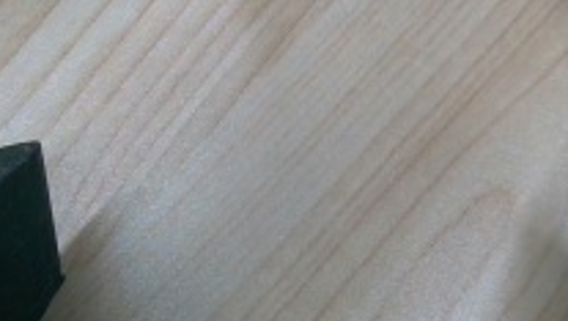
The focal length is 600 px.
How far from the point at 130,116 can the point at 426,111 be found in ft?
0.178

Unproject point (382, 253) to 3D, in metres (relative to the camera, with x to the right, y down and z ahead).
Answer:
(0.017, 0.016, 0.099)

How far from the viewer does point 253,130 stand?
0.109m

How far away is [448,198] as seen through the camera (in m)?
0.103

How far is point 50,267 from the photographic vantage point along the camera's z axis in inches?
3.45

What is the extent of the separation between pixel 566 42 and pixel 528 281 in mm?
50

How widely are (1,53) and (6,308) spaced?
0.060 metres

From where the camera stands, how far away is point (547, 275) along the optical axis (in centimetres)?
9.8

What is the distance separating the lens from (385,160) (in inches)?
4.18

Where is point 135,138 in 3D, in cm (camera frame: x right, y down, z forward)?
(-2.7, -0.4, 10.8)

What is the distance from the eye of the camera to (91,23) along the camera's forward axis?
0.389 ft

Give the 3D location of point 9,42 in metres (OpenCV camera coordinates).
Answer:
(-0.053, -0.023, 0.117)

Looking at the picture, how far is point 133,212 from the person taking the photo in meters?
0.102

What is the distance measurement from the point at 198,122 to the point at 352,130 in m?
0.028

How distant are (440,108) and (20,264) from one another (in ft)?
0.248

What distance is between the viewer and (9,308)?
0.247 ft

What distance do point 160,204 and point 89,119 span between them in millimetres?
22

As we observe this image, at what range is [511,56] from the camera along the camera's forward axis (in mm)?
116
